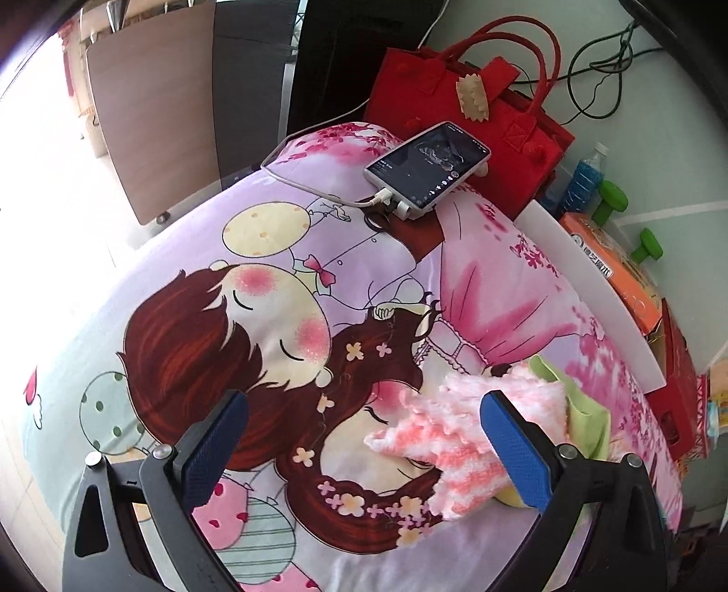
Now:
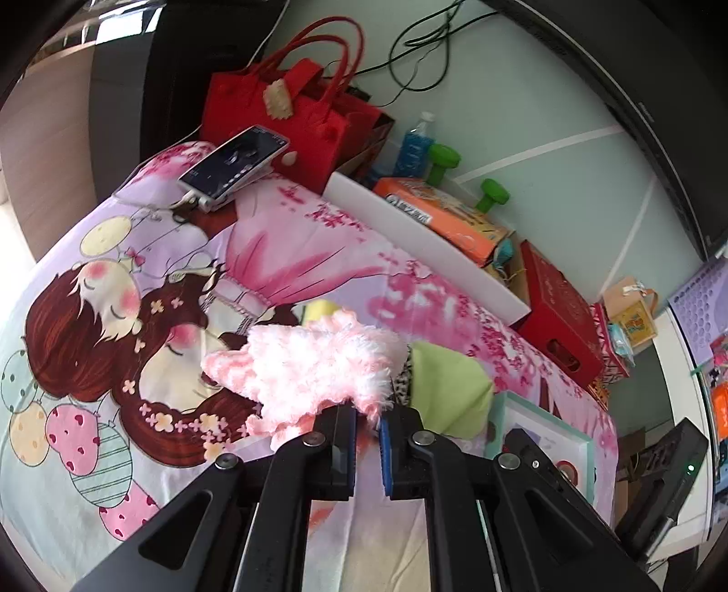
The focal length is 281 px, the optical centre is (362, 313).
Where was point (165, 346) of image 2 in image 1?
[365, 410]
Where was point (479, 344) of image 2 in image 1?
[628, 417]
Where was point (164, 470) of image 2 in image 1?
[341, 555]
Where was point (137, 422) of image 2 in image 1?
[312, 502]
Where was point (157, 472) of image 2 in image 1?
[330, 557]
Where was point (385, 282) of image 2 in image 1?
[578, 344]
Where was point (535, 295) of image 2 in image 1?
[669, 366]
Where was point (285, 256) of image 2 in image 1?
[500, 301]
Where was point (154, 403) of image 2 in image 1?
[340, 481]
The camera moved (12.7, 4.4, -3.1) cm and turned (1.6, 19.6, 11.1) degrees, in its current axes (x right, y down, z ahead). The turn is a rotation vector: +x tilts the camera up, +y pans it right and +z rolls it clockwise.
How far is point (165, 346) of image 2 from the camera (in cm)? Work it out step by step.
In image 1: (365, 410)
Lens distortion: too large to triangulate
Depth ~ 19.9 cm
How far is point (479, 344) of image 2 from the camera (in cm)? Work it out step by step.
In image 1: (628, 417)
Lens distortion: too large to triangulate
Depth ~ 38.1 cm
